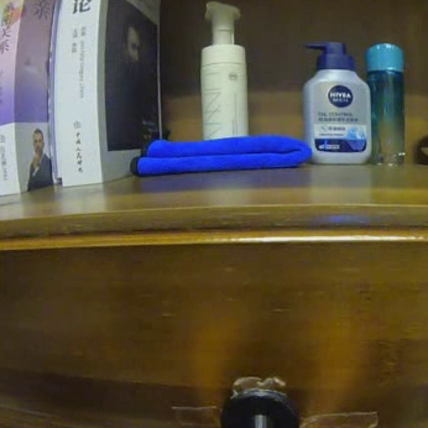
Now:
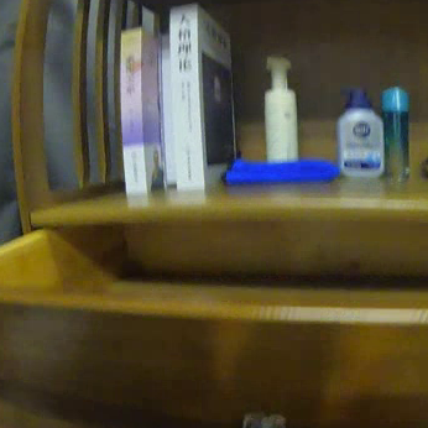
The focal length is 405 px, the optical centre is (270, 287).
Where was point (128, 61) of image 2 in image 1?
[5, 11]
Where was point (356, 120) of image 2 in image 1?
[333, 83]
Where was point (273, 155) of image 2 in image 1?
[213, 131]
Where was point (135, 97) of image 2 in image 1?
[8, 55]
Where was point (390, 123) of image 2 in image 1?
[379, 88]
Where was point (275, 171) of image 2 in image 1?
[213, 154]
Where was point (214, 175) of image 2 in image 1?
[121, 163]
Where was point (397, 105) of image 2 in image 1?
[388, 65]
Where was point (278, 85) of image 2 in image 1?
[222, 38]
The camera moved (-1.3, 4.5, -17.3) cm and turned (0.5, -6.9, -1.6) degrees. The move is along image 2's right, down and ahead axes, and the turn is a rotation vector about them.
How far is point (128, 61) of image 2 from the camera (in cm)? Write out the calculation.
Match in image 1: (5, 11)
Lens distortion: too large to triangulate
Estimated depth ≈ 40.2 cm
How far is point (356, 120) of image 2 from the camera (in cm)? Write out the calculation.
Match in image 1: (333, 83)
Lens distortion: too large to triangulate
Estimated depth ≈ 49.5 cm
